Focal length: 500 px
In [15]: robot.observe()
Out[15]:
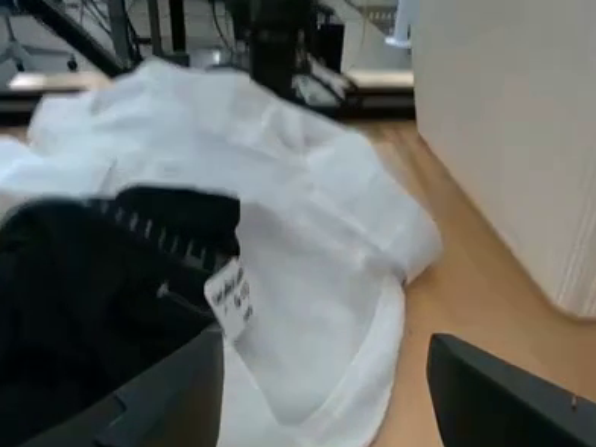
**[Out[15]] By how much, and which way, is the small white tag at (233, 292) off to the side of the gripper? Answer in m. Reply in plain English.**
Roughly 0.042 m to the left.

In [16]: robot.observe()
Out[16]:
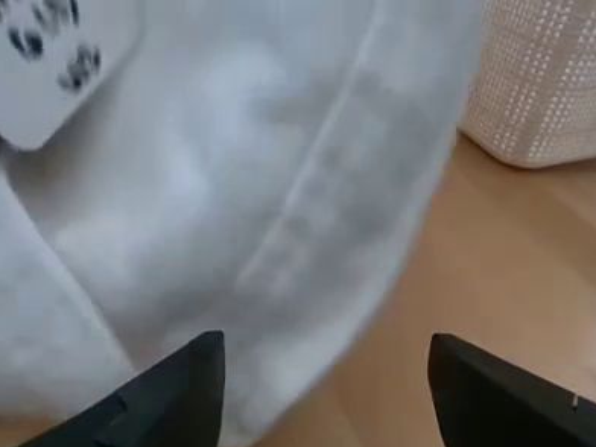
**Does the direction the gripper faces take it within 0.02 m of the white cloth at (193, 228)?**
no

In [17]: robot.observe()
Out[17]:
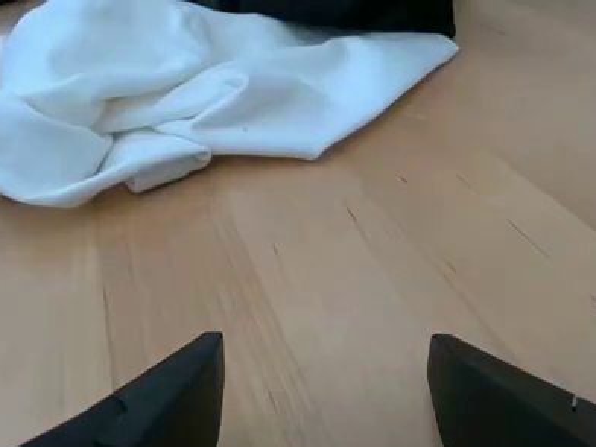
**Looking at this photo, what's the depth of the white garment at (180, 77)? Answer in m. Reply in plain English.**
Roughly 0.214 m.

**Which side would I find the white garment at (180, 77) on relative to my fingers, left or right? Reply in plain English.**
That's left.

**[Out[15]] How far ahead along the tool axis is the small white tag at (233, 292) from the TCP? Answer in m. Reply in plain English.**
Around 0.160 m to go.

